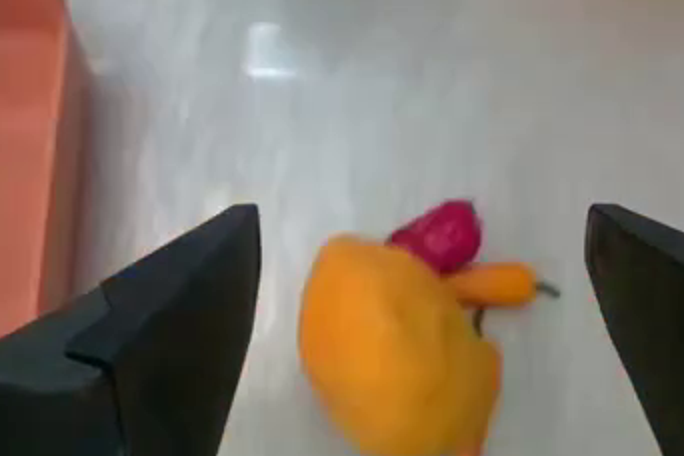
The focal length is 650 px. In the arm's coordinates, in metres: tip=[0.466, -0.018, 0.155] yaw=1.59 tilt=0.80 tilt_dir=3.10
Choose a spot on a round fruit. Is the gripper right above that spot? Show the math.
Round fruit: at (395, 351)
Where the gripper would land: (382, 333)
Gap right in the image ≈ 0.004 m
Gap up in the image ≈ -0.005 m
Image right, in the arm's axes = (cos(yaw), sin(yaw)) = (cos(1.59), sin(1.59)) = (-0.019, 1.000)
Image up, in the arm's axes = (-sin(yaw), cos(yaw)) = (-1.000, -0.019)
Move = gap right × image right + gap up × image up = 0.004 × (-0.019, 1.000) + (-0.005) × (-1.000, -0.019) = (0.005, 0.004) m
Target = tip + move = (0.466, -0.018) + (0.005, 0.004) = (0.471, -0.014) m
Distance to move = √(0.005² + 0.004²) = 0.006 m
Lined up (within 0.02 m)? 0.006 < 0.02, so yes
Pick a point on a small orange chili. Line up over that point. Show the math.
Small orange chili: at (501, 287)
Where the gripper would land: (382, 333)
Gap right in the image ≈ 0.047 m
Gap up in the image ≈ 0.023 m
Image right, in the arm's axes = (cos(yaw), sin(yaw)) = (cos(1.59), sin(1.59)) = (-0.019, 1.000)
Image up, in the arm's axes = (-sin(yaw), cos(yaw)) = (-1.000, -0.019)
Move = gap right × image right + gap up × image up = 0.047 × (-0.019, 1.000) + 0.023 × (-1.000, -0.019) = (-0.024, 0.047) m
Target = tip + move = (0.466, -0.018) + (-0.024, 0.047) = (0.442, 0.029) m
Distance to move = √((-0.024)² + 0.047²) = 0.053 m
Already lined up (within 0.02 m)? 0.053 ≥ 0.02, so no
